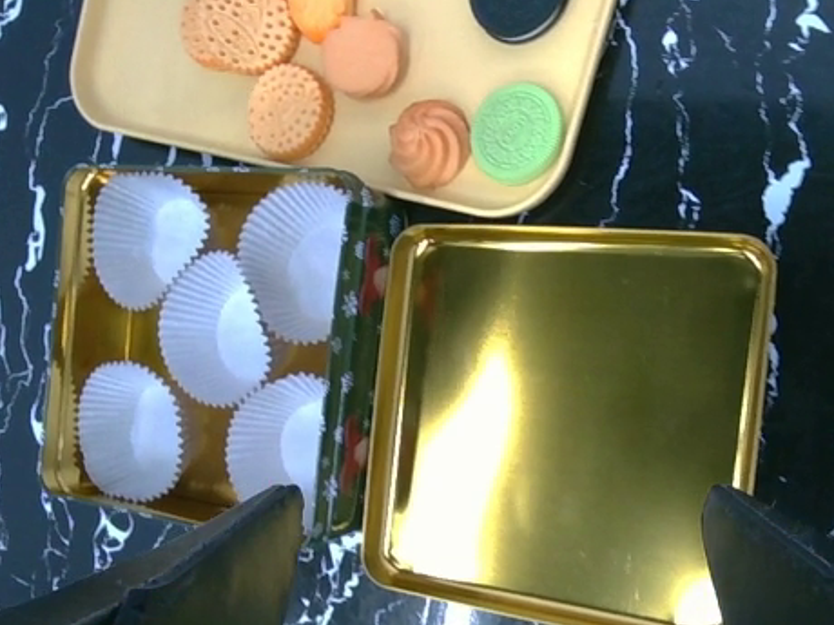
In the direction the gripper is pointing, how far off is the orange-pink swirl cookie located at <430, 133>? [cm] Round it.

23 cm

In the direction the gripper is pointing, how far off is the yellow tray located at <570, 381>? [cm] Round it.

14 cm

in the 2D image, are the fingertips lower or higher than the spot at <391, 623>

Higher

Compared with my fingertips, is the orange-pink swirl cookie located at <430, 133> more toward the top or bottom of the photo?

Top

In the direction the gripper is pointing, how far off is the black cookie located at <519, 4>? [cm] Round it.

26 cm

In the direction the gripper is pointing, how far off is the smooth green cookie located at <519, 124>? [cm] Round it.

22 cm

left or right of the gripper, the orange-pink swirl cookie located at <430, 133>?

Left

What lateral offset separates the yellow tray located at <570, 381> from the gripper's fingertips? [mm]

Right by 31 mm

